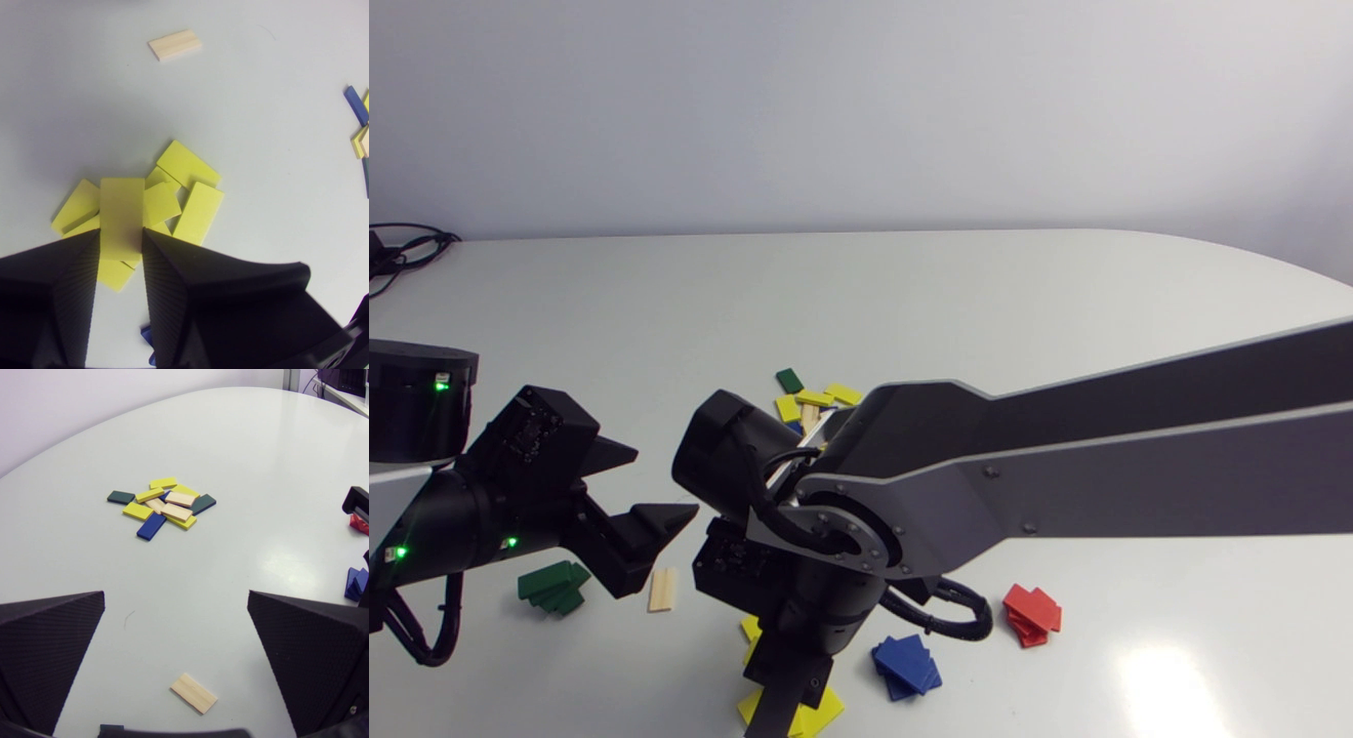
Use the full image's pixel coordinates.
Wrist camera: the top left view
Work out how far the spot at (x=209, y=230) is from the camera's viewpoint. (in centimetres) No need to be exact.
I'd say 16 centimetres.

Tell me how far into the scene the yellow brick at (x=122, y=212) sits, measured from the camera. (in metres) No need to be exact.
About 0.13 metres.

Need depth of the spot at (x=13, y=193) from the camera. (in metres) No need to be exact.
I'd estimate 0.14 metres.

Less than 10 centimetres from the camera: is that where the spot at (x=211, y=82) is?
Nope

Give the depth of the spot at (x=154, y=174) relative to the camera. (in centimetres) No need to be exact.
I'd estimate 15 centimetres.

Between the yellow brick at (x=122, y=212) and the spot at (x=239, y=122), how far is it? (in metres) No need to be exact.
Close to 0.11 metres.

